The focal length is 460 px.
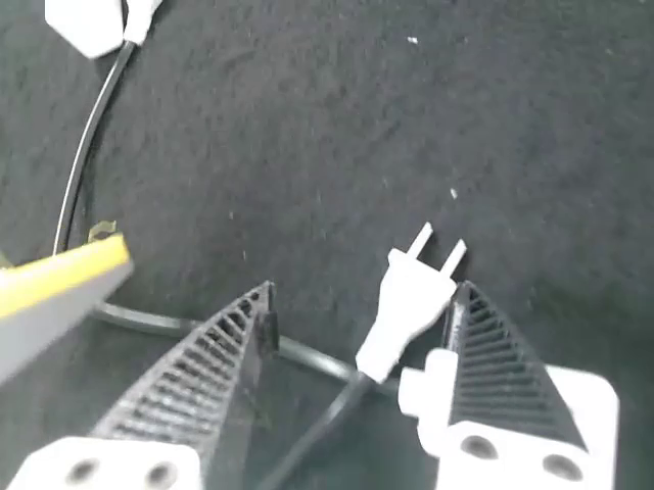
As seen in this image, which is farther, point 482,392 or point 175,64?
point 175,64

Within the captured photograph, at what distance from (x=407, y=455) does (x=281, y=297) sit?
68 millimetres

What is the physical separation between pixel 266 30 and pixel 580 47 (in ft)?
0.40

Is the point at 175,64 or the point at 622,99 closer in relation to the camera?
the point at 622,99

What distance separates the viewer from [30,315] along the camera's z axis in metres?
0.12

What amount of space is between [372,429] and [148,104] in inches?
6.44

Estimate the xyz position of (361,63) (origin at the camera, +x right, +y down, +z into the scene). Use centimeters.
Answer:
(1.6, -6.8, 18.2)

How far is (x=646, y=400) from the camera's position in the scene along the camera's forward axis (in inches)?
5.24

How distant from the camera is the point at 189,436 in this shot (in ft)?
0.27

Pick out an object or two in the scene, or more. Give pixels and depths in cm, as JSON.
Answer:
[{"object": "mat", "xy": [410, 123], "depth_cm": 17.1}]

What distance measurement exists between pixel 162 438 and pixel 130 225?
13.4cm

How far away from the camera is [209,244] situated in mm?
184

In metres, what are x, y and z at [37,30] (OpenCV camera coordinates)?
(-0.146, -0.107, 0.238)

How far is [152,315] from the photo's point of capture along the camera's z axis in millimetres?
185

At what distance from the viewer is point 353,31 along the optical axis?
0.18m

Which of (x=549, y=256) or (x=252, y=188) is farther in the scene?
(x=252, y=188)

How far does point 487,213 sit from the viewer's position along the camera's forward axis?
157 mm

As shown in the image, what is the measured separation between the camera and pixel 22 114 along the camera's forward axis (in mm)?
229
